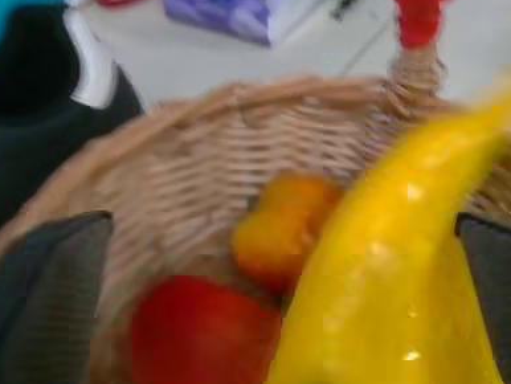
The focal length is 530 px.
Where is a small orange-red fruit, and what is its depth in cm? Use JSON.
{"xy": [282, 233], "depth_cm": 22.8}
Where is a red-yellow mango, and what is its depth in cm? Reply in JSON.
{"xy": [199, 356], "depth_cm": 19.1}
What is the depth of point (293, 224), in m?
0.229
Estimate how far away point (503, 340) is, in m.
0.088
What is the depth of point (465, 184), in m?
0.162
